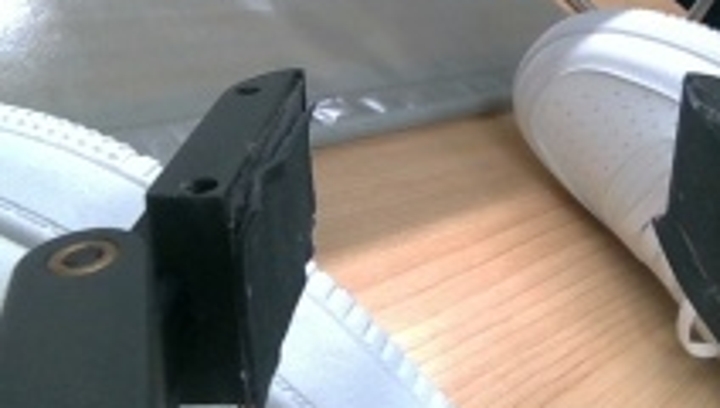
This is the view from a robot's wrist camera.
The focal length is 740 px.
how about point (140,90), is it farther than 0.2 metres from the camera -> yes
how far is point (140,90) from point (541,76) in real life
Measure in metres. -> roughly 0.181 metres
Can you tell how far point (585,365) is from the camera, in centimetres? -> roughly 30.2 centimetres
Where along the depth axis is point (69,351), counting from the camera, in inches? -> roughly 2.6 inches
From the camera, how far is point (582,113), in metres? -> roughly 0.334 metres
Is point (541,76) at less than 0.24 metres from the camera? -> no
